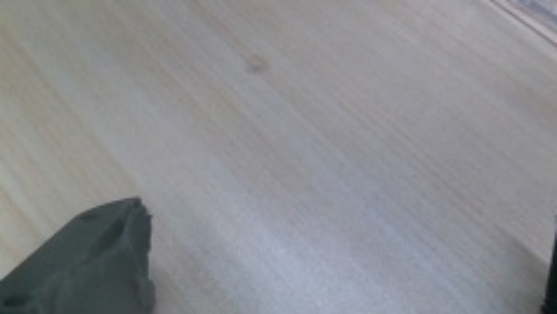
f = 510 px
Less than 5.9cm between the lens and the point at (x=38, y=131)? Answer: No.
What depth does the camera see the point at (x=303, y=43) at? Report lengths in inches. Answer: 5.5in.
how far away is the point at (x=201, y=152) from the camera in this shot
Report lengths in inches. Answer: 4.8in.
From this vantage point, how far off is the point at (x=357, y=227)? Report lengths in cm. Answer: 11.0cm.
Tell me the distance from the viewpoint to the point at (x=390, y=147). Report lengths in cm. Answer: 12.1cm.
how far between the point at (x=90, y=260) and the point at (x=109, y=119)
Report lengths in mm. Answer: 64mm.
